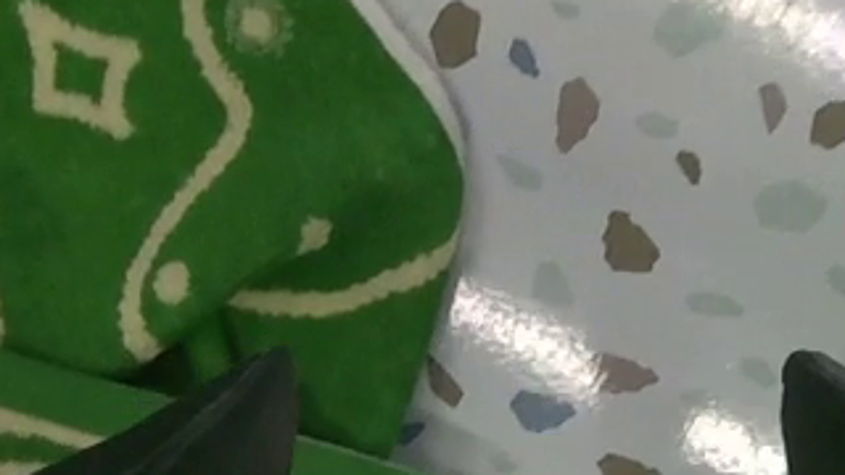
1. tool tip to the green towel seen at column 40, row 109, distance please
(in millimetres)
225 millimetres
